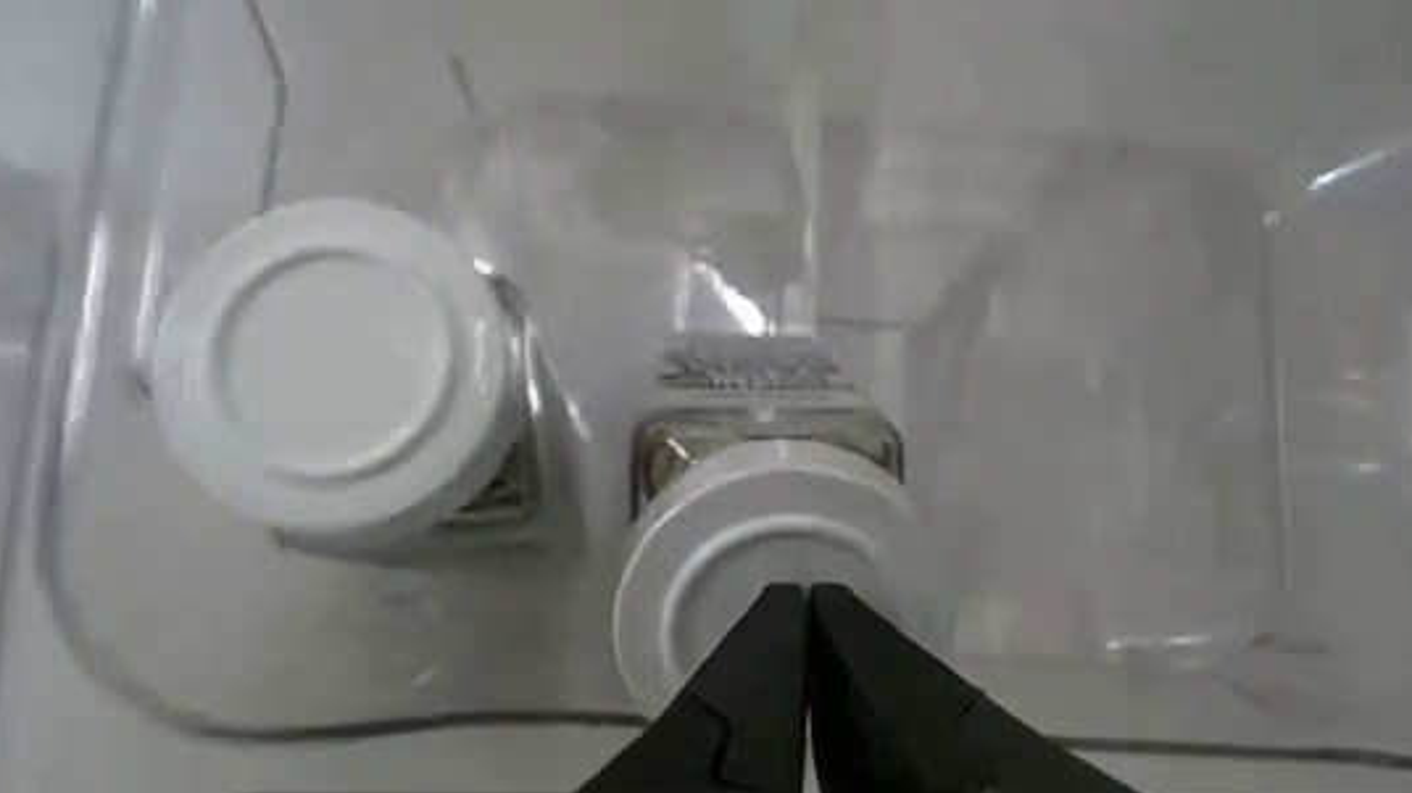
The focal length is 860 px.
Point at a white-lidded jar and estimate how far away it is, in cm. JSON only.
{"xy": [338, 346], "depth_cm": 10.8}
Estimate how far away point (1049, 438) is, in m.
0.229
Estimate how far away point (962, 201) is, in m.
0.237
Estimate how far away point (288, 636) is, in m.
0.210
